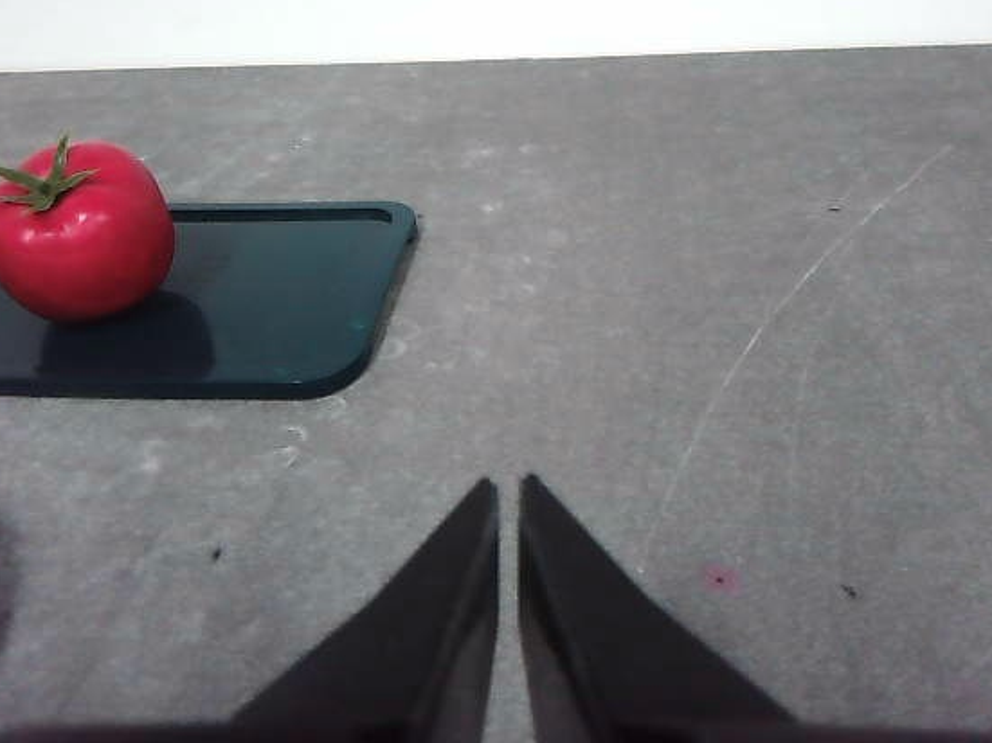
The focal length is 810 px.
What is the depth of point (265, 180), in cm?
51.0
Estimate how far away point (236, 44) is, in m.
0.707
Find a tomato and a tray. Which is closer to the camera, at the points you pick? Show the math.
Tomato: at (76, 231), depth ≈ 34.5 cm
Tray: at (270, 303), depth ≈ 38.4 cm
Depths: 34.5 < 38.4
Answer: tomato
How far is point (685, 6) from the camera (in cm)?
66.6
